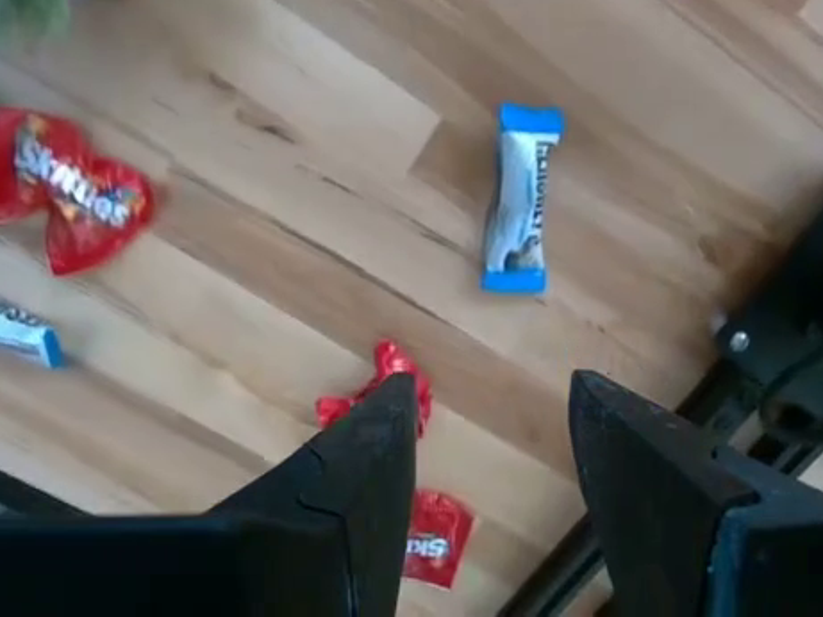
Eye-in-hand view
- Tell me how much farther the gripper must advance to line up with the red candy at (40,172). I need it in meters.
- 0.174 meters
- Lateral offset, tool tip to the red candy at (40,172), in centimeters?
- left by 20.0 centimeters
